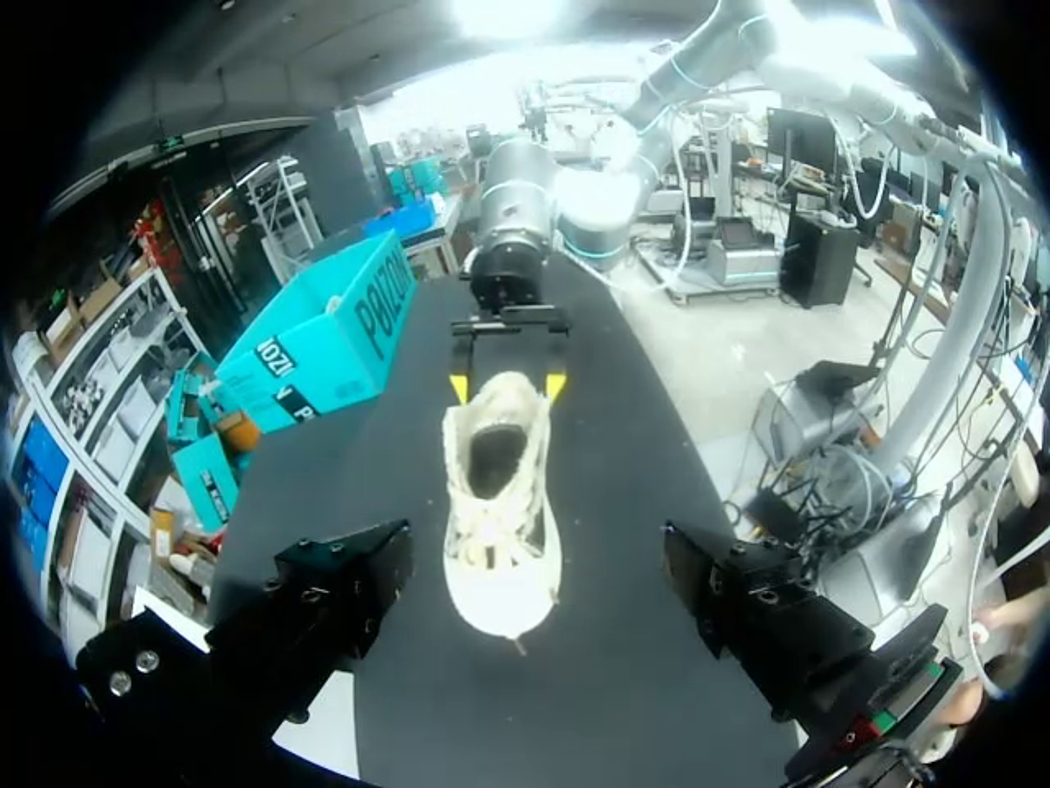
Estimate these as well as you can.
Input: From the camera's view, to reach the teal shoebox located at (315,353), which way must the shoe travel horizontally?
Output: left
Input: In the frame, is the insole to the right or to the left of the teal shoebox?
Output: right
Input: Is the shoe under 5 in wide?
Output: yes
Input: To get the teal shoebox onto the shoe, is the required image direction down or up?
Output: down
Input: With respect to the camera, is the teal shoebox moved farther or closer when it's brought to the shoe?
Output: closer
